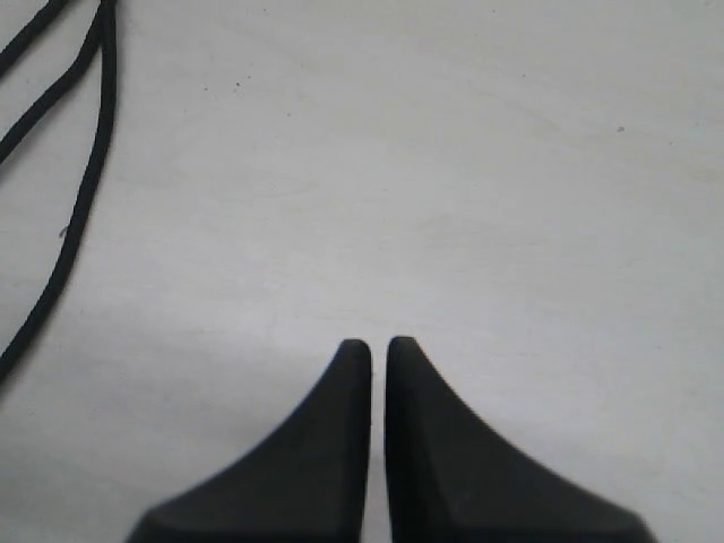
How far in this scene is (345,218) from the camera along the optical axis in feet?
0.899

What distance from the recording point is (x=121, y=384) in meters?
0.249

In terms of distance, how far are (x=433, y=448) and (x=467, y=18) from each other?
0.282 m

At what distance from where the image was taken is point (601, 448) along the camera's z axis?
0.257m

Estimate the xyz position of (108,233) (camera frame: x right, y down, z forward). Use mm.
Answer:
(-119, -7, 264)

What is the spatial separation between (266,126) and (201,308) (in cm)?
9.6

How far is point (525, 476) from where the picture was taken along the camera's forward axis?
6.5 centimetres

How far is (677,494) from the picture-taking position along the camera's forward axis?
0.834 feet

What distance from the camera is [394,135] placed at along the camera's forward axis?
286 millimetres

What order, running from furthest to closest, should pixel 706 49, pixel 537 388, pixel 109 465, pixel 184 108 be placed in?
pixel 706 49, pixel 184 108, pixel 537 388, pixel 109 465

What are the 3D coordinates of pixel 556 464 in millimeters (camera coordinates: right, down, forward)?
(88, 97, 254)

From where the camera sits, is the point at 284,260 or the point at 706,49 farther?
the point at 706,49

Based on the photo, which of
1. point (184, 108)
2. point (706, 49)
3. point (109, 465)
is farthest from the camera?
point (706, 49)

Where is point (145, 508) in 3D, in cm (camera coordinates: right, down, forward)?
(-9.1, 11.0, 23.8)

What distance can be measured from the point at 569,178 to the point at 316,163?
13.0 centimetres

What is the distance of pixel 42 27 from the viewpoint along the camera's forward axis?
283 millimetres

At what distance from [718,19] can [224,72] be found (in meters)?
0.276

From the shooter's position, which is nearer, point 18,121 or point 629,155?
point 18,121

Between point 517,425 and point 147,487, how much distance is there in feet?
0.541

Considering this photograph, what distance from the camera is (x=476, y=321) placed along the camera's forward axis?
0.874 ft

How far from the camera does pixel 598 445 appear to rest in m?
0.257

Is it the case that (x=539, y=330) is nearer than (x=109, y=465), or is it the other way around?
(x=109, y=465)

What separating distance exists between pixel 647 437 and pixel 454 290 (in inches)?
4.34
